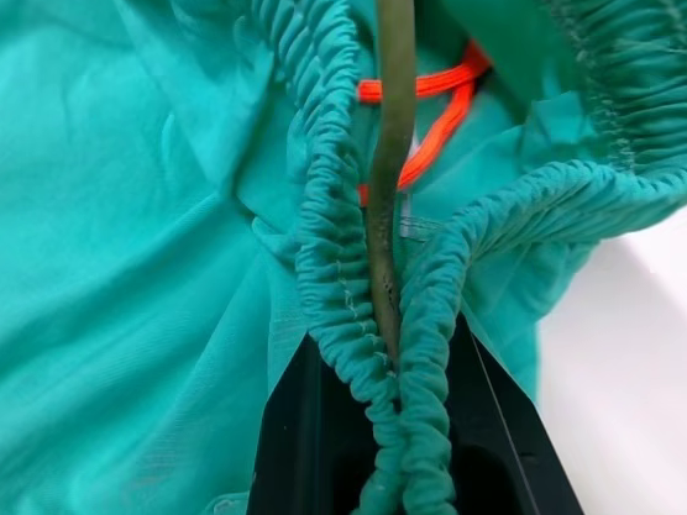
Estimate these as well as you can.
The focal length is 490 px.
### How far is the surface at [51, 92] from where the picture was taken (mm)?
About 128 mm

### Between the surface at [29, 159] and the surface at [200, 490], which is further from where the shot was taken?
The surface at [29, 159]

### distance camera the surface at [267, 21]
Measure in mm.
About 81 mm

